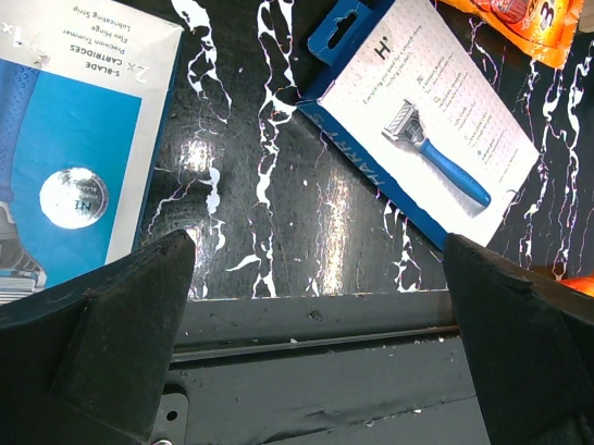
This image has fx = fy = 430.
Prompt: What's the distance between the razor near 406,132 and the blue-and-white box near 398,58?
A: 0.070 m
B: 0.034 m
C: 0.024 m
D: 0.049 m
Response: D

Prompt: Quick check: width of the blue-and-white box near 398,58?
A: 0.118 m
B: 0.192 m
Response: A

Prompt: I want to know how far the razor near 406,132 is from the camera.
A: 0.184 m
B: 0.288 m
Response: B

